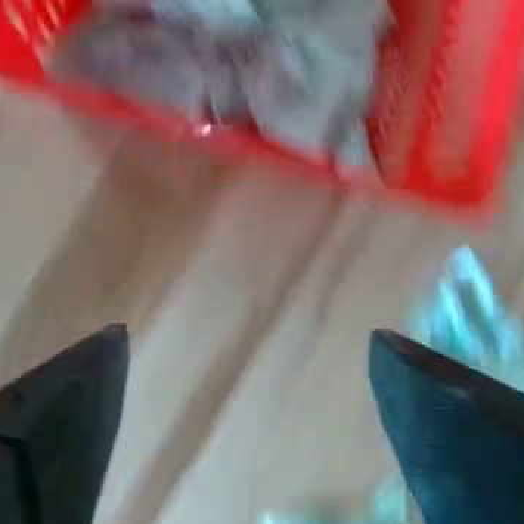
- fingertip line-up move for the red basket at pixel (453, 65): Right 72 mm, then up 66 mm
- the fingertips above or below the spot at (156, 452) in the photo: Above
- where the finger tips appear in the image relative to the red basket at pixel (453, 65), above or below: Below
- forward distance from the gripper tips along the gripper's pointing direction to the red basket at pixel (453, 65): 80 mm
